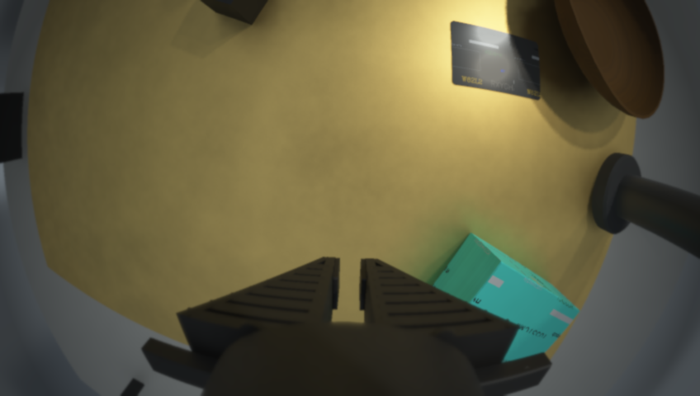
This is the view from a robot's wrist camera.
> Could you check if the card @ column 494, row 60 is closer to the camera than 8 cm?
nope
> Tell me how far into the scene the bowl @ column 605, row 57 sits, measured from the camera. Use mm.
Looks like 150 mm.
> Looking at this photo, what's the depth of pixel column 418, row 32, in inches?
Its depth is about 6.5 in.
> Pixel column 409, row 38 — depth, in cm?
That's 16.5 cm.
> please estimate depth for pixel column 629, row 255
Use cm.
The camera is 119.5 cm from pixel column 629, row 255.
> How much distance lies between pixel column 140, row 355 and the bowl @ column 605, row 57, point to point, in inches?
117.7 in or so.
